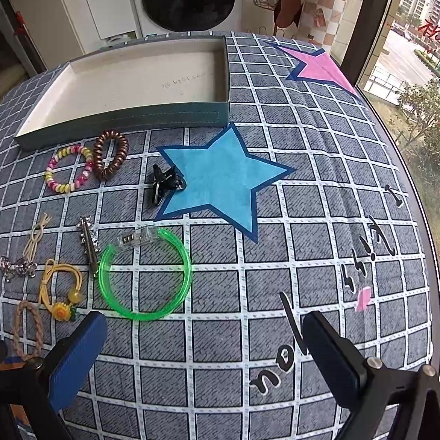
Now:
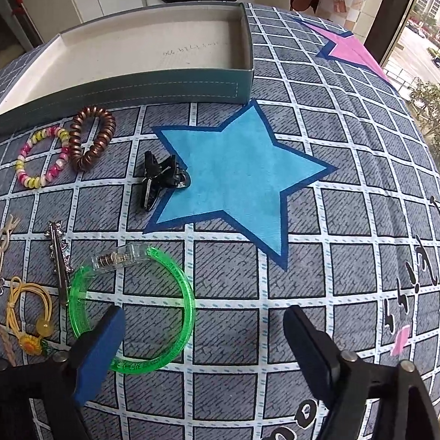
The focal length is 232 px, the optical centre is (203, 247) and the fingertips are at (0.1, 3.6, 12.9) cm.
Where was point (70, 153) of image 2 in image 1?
[94, 166]
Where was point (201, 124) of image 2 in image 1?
[192, 144]
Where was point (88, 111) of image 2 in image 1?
[107, 134]
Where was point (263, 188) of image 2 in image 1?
[239, 187]
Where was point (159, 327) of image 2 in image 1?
[166, 287]
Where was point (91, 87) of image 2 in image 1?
[106, 116]
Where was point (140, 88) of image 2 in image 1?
[145, 117]
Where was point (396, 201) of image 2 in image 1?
[349, 190]
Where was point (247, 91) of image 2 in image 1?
[226, 117]
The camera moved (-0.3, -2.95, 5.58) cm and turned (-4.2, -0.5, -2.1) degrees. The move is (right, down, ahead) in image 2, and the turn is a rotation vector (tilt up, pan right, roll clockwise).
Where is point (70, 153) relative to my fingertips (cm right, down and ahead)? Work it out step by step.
Match in image 1: (94, 166)
Lens distortion: too large to triangulate
Depth by eye: about 14.9 cm
Right of the camera: about -10.4 cm
Down from the camera: about -7.4 cm
From the fingertips = (right, down, depth) - fingertips = (-10.4, -7.4, 14.9) - (0.1, 3.6, 12.9) = (-10.5, -11.0, 2.0) cm
Between the fingers? no
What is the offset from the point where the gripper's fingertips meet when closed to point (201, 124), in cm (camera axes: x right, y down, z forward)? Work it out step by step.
Match in image 1: (192, 144)
Lens distortion: too large to triangulate
Depth by eye: about 15.7 cm
Right of the camera: about -0.2 cm
Down from the camera: about -9.3 cm
From the fingertips = (right, down, depth) - fingertips = (-0.2, -9.3, 15.7) - (0.1, 3.6, 12.9) = (-0.3, -12.9, 2.8) cm
Between the fingers? no
